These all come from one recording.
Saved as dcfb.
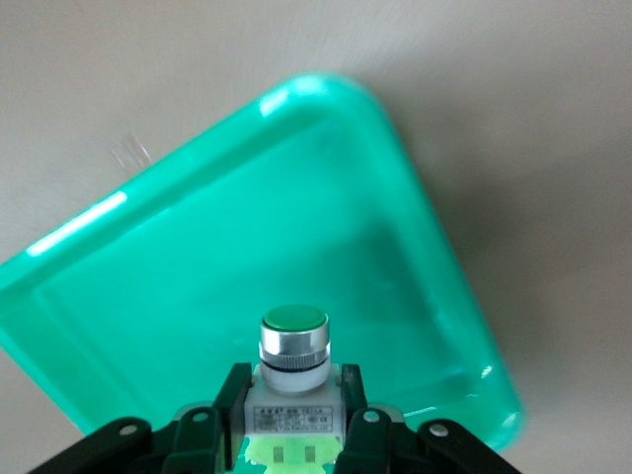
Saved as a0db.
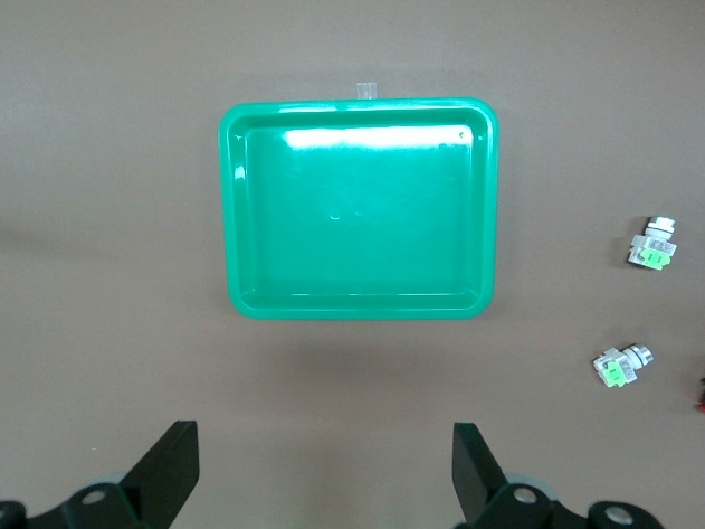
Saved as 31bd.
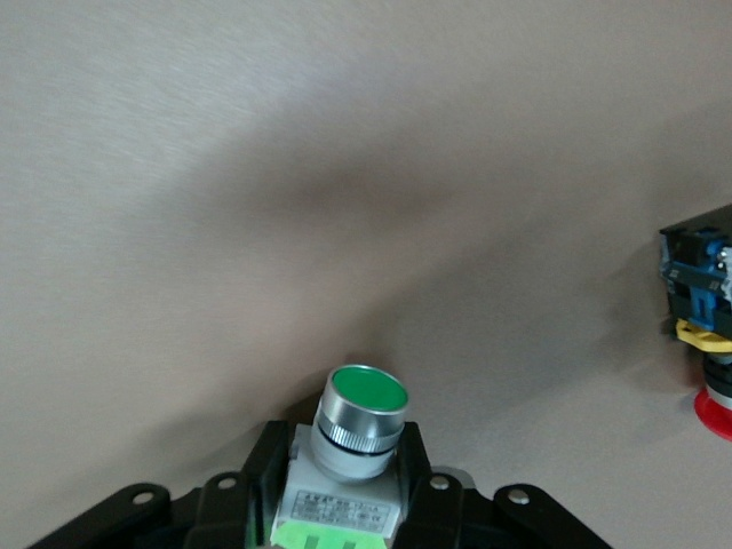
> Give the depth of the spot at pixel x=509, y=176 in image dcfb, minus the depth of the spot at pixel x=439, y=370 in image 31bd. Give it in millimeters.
40
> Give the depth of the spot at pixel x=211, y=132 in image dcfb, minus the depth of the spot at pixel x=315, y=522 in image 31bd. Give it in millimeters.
76
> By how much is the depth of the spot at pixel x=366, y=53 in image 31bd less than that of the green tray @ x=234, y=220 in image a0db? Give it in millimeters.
410
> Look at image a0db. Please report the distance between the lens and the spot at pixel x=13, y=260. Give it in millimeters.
588
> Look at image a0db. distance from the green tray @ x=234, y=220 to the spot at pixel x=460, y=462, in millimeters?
451
